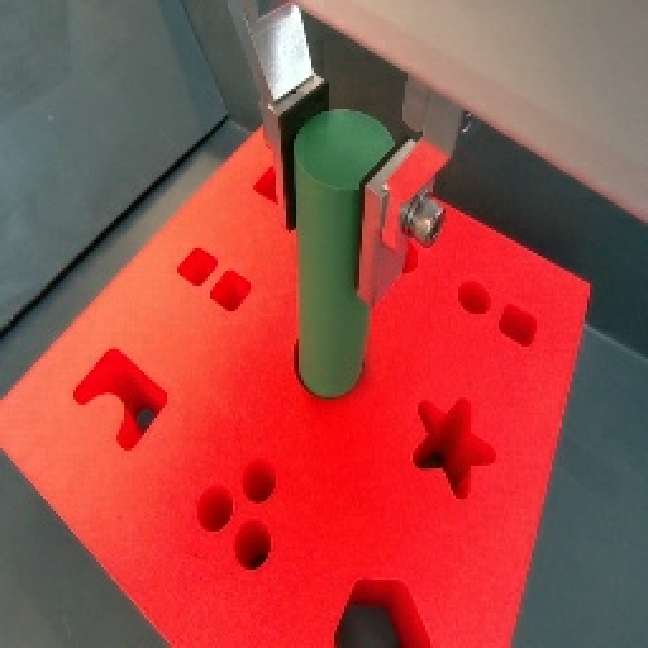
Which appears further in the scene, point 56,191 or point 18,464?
point 56,191

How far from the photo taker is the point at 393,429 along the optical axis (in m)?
0.18

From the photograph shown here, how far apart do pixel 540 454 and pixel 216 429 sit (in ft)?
0.48

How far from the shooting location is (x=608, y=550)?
0.682 feet

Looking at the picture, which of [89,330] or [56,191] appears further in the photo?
[56,191]

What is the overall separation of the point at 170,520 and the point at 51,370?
8.7 centimetres

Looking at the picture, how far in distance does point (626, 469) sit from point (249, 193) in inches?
10.13

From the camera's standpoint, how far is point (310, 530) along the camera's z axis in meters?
0.16

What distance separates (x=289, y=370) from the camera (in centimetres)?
19.4

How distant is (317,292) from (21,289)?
224 millimetres

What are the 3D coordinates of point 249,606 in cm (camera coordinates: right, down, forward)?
(-2.5, 8.0, 14.8)

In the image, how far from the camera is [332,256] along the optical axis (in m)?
0.13

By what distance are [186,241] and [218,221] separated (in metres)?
0.02

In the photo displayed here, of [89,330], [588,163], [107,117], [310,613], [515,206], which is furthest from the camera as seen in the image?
[107,117]

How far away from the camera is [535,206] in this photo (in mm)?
262

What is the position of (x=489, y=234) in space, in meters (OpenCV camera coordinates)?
(0.105, -0.041, 0.239)

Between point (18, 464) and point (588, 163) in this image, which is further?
point (18, 464)

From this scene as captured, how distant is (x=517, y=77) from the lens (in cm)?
6.6

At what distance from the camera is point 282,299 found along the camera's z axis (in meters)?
0.21

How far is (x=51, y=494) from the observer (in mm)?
164

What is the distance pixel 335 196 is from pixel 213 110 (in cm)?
27.6

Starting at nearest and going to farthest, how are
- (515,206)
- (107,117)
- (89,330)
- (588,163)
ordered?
(588,163)
(89,330)
(515,206)
(107,117)

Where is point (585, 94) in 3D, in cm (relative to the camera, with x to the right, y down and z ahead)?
(4.2, -2.7, 6.1)
